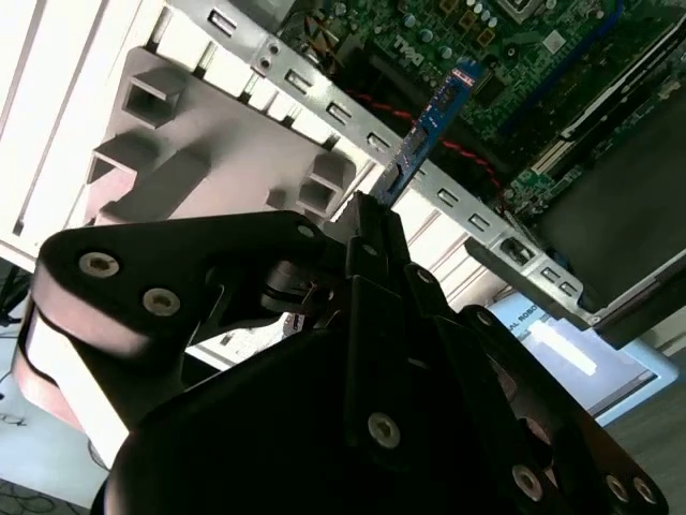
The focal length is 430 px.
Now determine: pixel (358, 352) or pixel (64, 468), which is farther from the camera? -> pixel (64, 468)
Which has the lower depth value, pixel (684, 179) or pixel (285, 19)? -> pixel (285, 19)
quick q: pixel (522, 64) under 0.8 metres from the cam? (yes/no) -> yes
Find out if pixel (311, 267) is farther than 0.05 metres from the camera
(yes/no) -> yes
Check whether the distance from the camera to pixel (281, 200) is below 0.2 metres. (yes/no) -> no
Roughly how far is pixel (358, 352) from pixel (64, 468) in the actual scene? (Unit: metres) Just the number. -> 2.323
